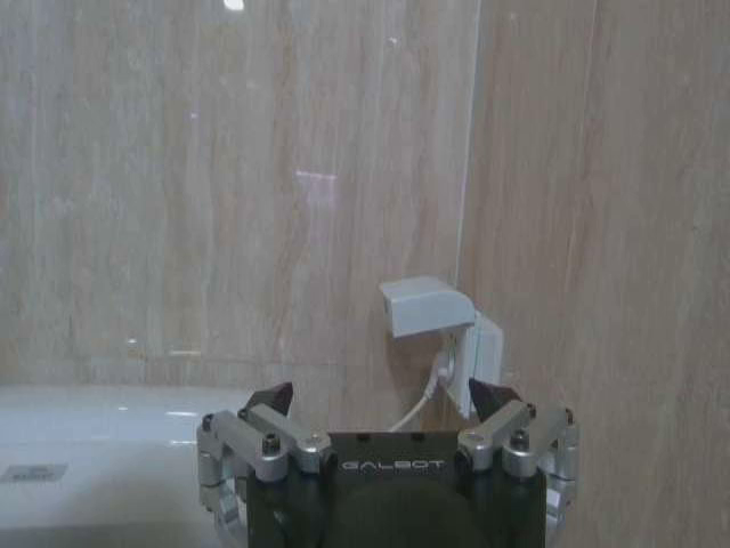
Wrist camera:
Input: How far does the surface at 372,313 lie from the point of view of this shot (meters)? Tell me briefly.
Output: 0.569 m or so.
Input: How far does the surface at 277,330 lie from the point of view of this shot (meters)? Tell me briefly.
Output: 0.546 m or so.
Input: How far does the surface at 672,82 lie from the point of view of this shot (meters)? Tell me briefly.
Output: 0.272 m or so.
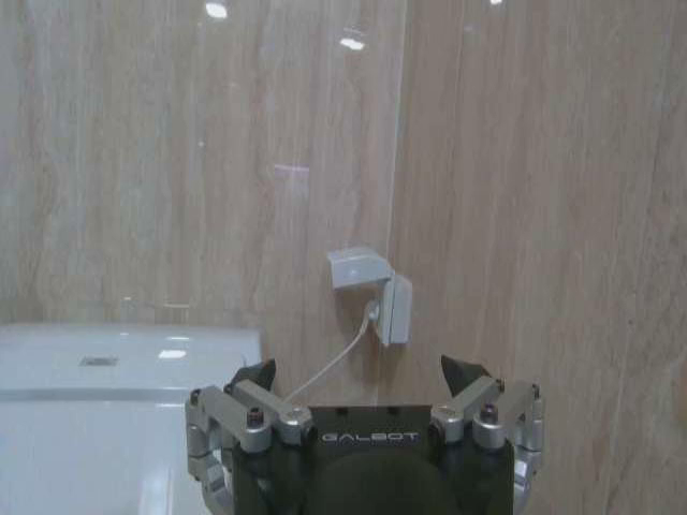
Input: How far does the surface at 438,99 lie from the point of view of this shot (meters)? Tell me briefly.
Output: 0.559 m or so.
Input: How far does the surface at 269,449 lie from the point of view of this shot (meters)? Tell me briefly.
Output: 0.121 m or so.
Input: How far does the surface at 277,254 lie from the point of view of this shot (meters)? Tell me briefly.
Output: 0.697 m or so.
